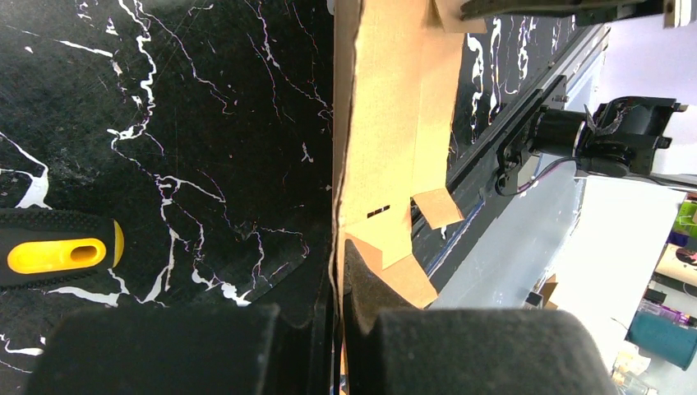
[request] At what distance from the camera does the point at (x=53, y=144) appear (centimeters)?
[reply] 14.4cm
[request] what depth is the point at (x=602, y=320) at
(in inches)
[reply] 87.2in
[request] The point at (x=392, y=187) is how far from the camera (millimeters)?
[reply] 310mm
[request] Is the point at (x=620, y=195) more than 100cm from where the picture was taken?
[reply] yep
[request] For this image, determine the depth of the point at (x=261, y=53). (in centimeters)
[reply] 19.5cm
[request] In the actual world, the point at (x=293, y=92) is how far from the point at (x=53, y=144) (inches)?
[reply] 4.8in
